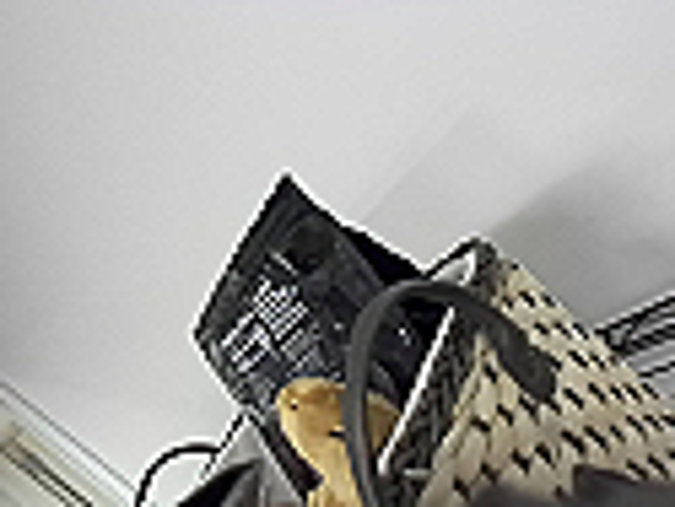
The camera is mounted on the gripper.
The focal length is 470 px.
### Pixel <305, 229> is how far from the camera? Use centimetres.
It's 27.8 cm away.

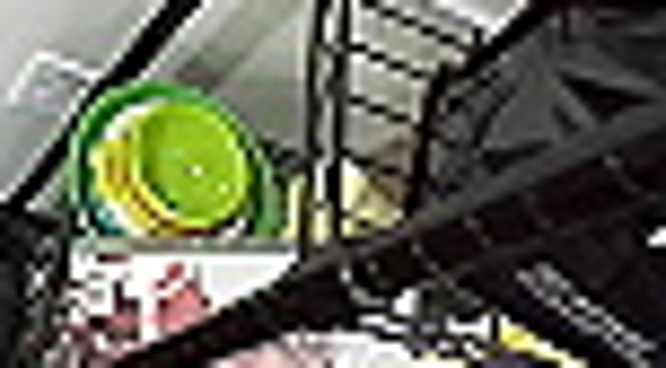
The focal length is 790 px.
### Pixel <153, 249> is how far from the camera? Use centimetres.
It's 56.8 cm away.

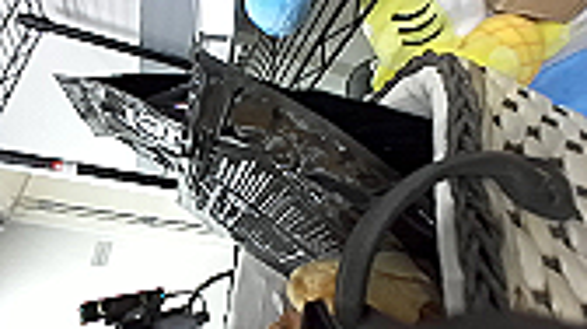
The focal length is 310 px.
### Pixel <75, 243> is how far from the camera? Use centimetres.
It's 216.3 cm away.

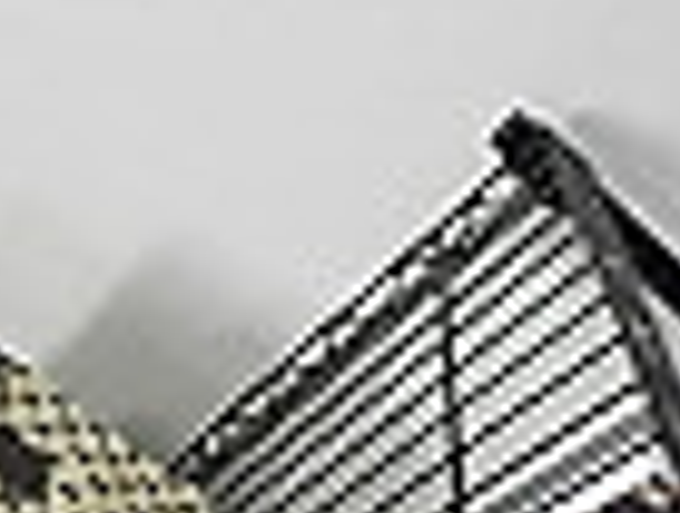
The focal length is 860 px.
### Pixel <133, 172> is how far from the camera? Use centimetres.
It's 56.9 cm away.

